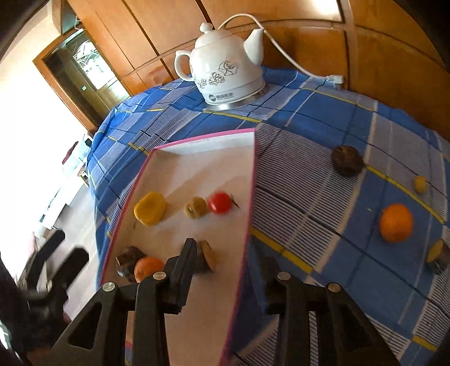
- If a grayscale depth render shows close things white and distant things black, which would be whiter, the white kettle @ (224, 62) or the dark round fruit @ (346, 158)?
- The dark round fruit.
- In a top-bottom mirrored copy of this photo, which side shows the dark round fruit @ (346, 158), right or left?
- Right.
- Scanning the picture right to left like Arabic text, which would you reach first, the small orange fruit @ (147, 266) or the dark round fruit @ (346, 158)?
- The dark round fruit.
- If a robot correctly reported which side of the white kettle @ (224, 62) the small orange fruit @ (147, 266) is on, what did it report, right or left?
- Left.
